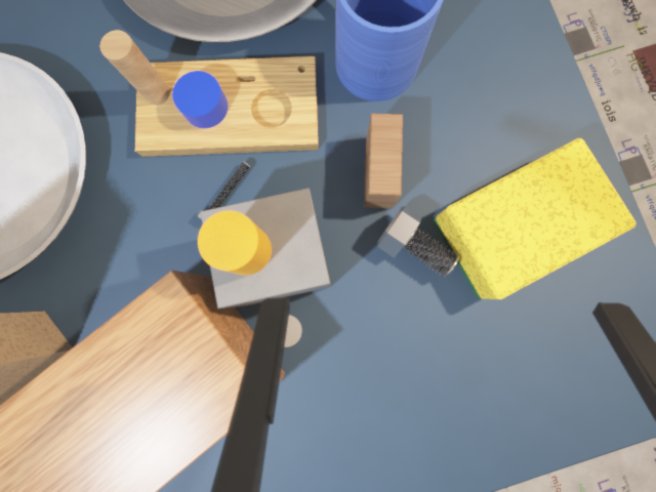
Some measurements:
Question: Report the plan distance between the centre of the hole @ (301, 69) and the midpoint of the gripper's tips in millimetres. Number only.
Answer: 183

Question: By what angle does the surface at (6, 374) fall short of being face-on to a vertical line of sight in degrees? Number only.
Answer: 90

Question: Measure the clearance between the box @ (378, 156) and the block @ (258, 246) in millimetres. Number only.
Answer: 37

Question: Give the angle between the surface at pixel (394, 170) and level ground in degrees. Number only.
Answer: 0

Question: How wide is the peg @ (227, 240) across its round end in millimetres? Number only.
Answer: 28

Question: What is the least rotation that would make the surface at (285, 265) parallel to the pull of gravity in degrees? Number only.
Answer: 90

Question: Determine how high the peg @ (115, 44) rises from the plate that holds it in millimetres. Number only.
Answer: 58

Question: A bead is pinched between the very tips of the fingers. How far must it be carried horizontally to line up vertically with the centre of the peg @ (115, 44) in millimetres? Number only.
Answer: 227

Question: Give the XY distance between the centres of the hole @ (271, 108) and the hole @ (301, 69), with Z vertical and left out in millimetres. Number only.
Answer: 38

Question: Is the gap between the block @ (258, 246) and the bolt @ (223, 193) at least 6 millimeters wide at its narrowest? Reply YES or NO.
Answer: YES

